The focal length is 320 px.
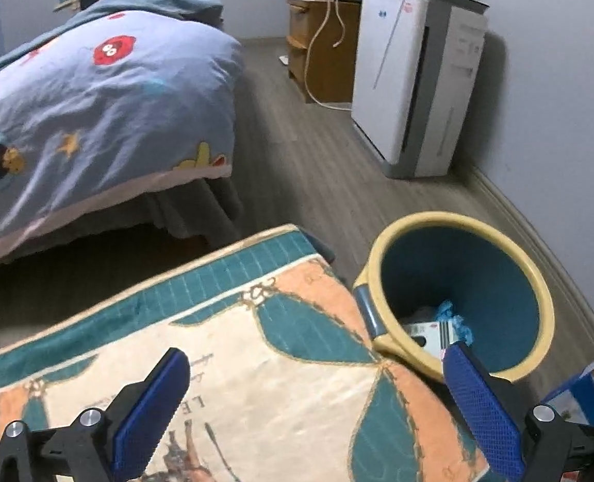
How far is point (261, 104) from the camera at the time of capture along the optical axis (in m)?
1.359

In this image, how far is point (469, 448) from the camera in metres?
0.228

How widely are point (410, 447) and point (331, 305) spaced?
0.587 ft

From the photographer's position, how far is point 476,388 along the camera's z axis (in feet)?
0.252

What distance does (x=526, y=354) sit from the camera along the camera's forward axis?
299mm

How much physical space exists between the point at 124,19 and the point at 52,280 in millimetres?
646

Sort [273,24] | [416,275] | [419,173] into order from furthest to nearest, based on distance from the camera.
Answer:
[273,24] → [419,173] → [416,275]

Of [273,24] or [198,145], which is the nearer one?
[198,145]

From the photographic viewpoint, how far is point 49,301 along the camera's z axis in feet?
2.003

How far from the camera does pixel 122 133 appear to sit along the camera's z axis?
39.8 centimetres

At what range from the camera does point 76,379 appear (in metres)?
0.279

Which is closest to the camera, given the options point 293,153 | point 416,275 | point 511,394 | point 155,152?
point 511,394

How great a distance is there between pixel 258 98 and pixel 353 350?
1387 mm

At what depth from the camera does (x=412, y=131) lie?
82.6 centimetres

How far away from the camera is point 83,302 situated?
24.28 inches

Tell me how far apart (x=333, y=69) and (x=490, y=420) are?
142.9 cm

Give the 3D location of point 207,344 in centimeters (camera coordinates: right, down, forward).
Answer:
(-9.8, 11.1, 32.2)

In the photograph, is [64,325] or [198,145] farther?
[198,145]

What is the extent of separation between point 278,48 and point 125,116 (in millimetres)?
2427

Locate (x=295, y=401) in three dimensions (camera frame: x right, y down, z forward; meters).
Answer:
(-0.003, 0.155, 0.279)

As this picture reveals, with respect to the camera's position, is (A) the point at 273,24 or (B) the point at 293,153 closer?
(B) the point at 293,153

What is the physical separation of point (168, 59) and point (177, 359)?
0.440 meters

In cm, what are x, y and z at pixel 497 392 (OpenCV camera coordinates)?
(5.7, 4.3, 6.9)
